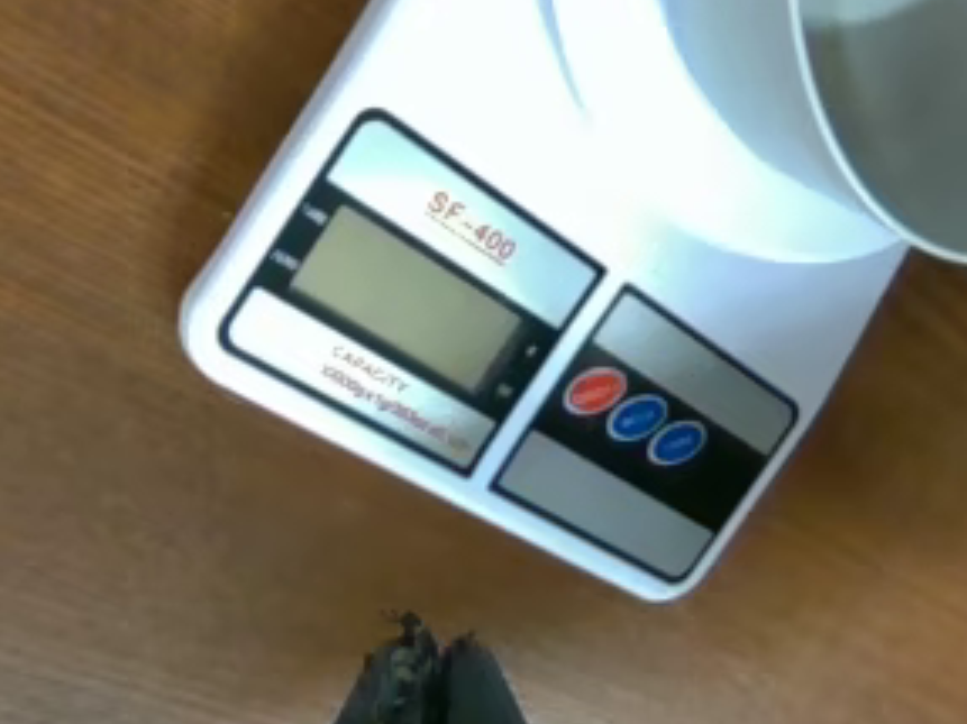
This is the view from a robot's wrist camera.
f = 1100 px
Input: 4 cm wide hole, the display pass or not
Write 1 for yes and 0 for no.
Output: 1
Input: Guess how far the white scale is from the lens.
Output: 23.6 cm
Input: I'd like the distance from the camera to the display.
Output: 22.1 cm
